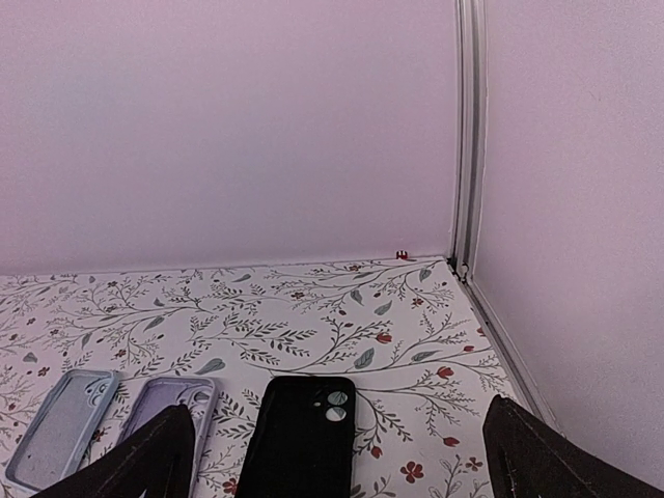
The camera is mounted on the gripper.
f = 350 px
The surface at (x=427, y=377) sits 29.0 centimetres from the camera.
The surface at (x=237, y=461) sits 22.3 centimetres from the camera.
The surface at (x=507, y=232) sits 37.2 centimetres from the camera.
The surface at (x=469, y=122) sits 41.7 centimetres from the camera.
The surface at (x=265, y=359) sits 32.5 centimetres from the camera.
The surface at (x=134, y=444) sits 7.0 centimetres from the camera.
